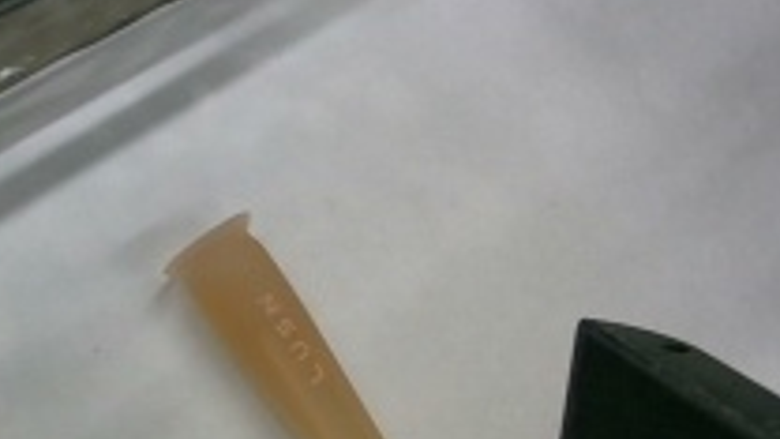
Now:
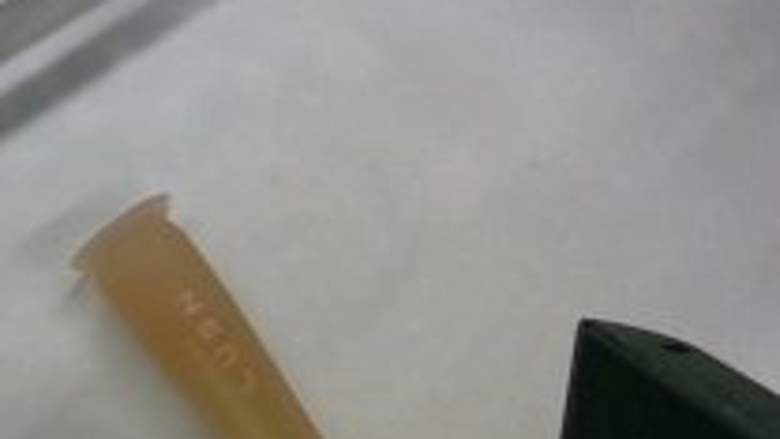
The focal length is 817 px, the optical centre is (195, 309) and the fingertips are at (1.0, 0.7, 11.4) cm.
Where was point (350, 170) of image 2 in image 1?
[397, 201]
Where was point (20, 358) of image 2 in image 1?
[115, 349]
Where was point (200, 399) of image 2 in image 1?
[272, 390]
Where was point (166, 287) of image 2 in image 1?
[249, 290]
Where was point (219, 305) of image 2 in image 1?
[293, 308]
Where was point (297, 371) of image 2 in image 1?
[354, 369]
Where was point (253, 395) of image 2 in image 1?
[320, 387]
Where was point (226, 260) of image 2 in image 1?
[295, 272]
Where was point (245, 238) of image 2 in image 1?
[308, 255]
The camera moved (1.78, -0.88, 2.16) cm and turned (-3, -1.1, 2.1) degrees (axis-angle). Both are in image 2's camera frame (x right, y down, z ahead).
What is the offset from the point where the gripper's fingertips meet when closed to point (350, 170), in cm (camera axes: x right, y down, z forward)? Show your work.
Same point in image 1: (397, 201)
Lens distortion: small
Without the rotation = (397, 201) rotated by (3, 1.1, -2.1) degrees = (411, 149)
Shift in x = 411 − 350 = 61 px
Pixels from centre = 411 − 195 = 216 px
Depth = (focal length × move right − pixels from centre × move ahead) ÷ shift = (817 × 1.78 − 216 × 2.16) ÷ 61 = (1454.26 − 466.56) ÷ 61 = 987.7 ÷ 61 = 16.2 cm
Right of the camera = (x − centre x) × depth ÷ focal length = (350 − 195) × 16.2 ÷ 817 = 3.1 cm
Down from the camera = (y − centre y) × depth ÷ focal length = (170 − 309) × 16.2 ÷ 817 = -2.8 cm
From the fingertips = (right, down, depth) − fingertips = (3.1, -2.8, 16.2) − (1.0, 0.7, 11.4) = (2.1, -3.5, 4.8) cm
Between the fingers? no
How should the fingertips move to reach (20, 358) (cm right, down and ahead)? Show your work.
Same point in image 1: (115, 349)
Lens distortion: small
Without the rotation = (115, 349) rotated by (3, 1.1, -2.1) degrees = (132, 309)
Shift in x = 132 − 20 = 112 px
Pixels from centre = 132 − 195 = -63 px
Depth = (focal length × move right − pixels from centre × move ahead) ÷ shift = (817 × 1.78 − (-63) × 2.16) ÷ 112 = (1454.26 − (-136.08)) ÷ 112 = 1590.34 ÷ 112 = 14.2 cm
Right of the camera = (x − centre x) × depth ÷ focal length = (20 − 195) × 14.2 ÷ 817 = -3.0 cm
Down from the camera = (y − centre y) × depth ÷ focal length = (358 − 309) × 14.2 ÷ 817 = 0.9 cm
From the fingertips = (right, down, depth) − fingertips = (-3.0, 0.9, 14.2) − (1.0, 0.7, 11.4) = (-4.0, 0.2, 2.8) cm
Between the fingers? no
